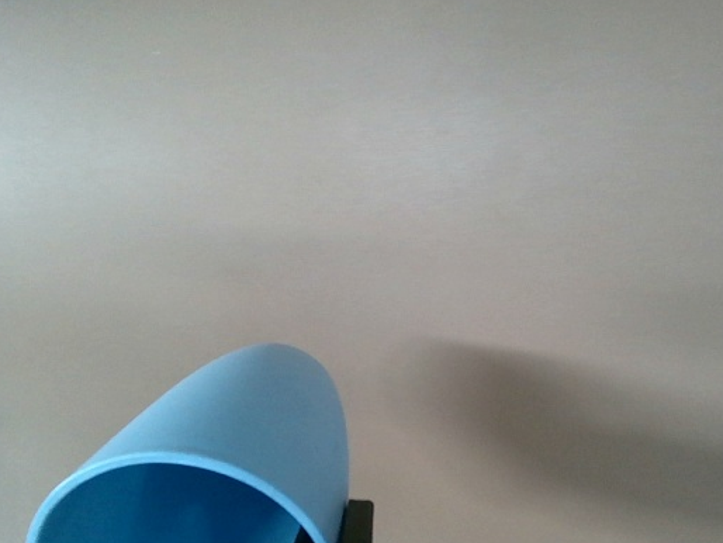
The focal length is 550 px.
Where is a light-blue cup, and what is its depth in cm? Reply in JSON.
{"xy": [208, 484], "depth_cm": 20.5}
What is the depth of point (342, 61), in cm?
31.2
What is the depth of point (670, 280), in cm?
26.1
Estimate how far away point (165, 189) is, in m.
0.394
